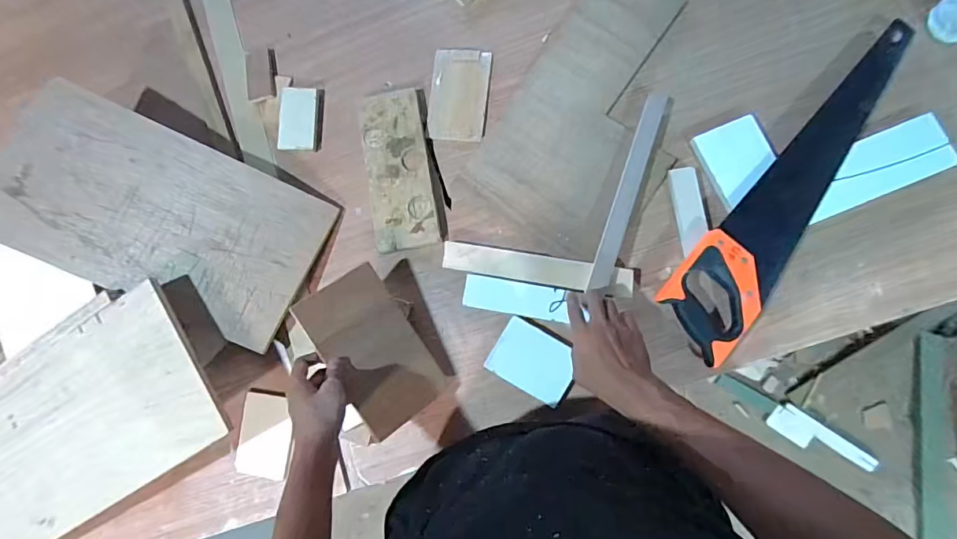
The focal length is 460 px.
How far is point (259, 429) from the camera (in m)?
0.67
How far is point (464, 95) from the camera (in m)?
0.69
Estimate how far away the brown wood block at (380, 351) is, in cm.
59.0
